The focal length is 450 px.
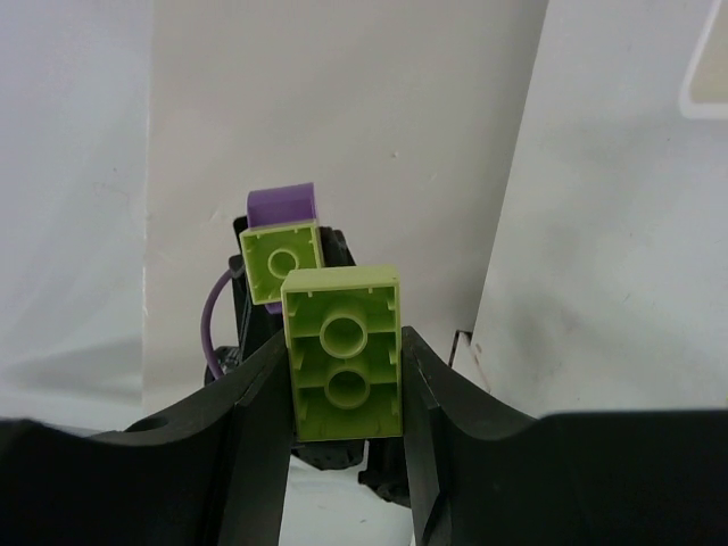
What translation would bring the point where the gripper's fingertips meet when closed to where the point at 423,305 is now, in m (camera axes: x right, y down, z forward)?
(0.104, 0.031, 0.630)

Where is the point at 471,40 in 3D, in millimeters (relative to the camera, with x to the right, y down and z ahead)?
(155, -346, 655)

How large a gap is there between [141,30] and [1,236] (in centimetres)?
42.7

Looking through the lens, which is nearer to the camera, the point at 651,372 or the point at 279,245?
the point at 279,245

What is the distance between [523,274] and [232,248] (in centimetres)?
46.3

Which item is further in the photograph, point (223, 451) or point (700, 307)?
point (700, 307)

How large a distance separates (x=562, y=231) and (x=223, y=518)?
1.448 feet

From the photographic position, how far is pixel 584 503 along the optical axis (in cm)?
3.0

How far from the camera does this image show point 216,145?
2.281 feet

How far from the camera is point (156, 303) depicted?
0.771 m

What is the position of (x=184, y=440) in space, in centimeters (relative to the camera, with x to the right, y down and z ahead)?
(-2.4, 2.1, 5.8)

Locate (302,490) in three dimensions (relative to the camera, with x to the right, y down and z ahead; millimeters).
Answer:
(-129, 430, 896)

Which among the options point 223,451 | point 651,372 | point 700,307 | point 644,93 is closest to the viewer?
point 223,451

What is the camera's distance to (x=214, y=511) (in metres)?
0.064

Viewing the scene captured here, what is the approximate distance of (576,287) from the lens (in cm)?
40.0

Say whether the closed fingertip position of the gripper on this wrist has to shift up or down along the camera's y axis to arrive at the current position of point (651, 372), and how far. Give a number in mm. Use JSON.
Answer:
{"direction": "down", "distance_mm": 42}

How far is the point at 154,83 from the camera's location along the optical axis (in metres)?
0.667

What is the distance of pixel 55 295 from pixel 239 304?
2.207 ft

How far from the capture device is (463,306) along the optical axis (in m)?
0.780

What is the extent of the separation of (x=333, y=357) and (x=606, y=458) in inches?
3.87

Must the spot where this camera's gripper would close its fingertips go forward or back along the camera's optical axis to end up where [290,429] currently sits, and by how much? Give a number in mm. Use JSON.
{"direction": "back", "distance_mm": 29}

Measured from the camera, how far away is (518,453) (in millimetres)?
41

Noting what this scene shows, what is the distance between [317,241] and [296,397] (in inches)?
3.99

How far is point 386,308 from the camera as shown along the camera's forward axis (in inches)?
4.88

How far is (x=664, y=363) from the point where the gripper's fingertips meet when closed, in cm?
22.8

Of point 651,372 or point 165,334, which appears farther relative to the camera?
point 165,334

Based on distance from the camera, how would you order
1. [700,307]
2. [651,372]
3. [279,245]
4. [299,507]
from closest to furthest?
1. [279,245]
2. [700,307]
3. [651,372]
4. [299,507]
